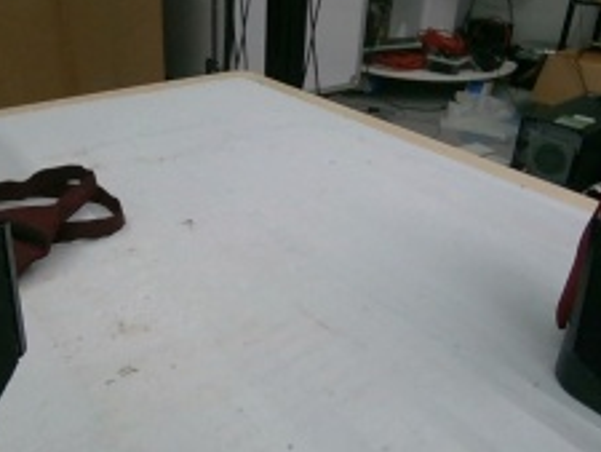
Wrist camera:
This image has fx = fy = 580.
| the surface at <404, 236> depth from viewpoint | 392 mm |
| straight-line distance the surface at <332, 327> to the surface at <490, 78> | 2776 mm |
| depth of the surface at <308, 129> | 567 mm |
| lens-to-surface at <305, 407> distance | 254 mm |
